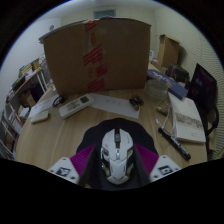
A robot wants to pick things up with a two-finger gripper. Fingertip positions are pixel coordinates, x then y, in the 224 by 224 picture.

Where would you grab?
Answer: [[128, 104], [143, 100]]

